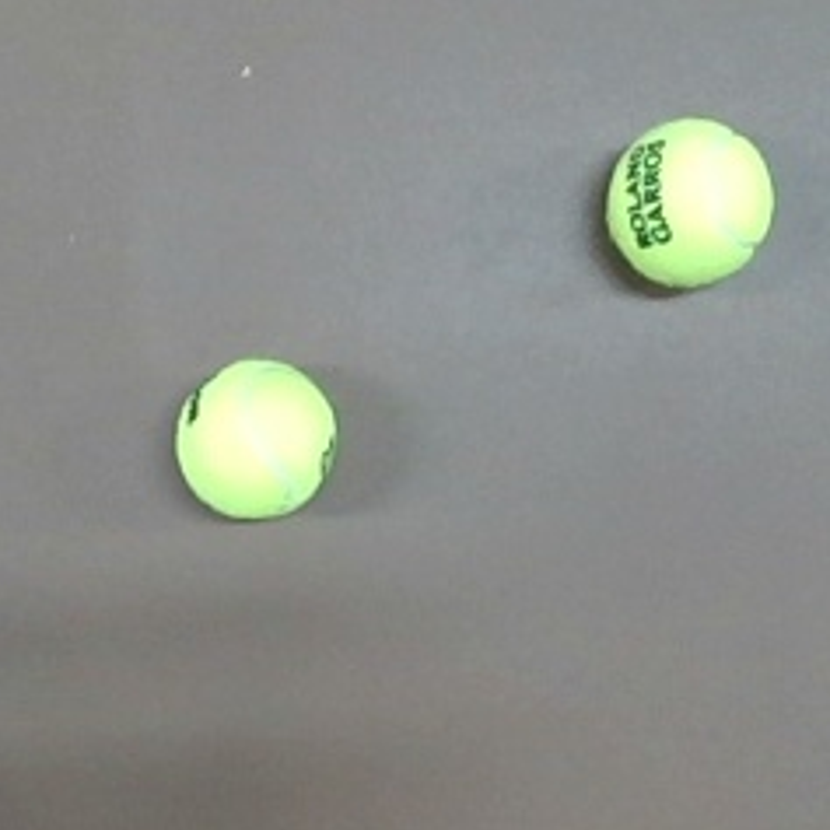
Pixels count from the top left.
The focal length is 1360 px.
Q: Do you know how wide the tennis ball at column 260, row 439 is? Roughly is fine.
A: I'd say 66mm.
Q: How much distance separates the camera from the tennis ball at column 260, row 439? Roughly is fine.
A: Estimated at 557mm.
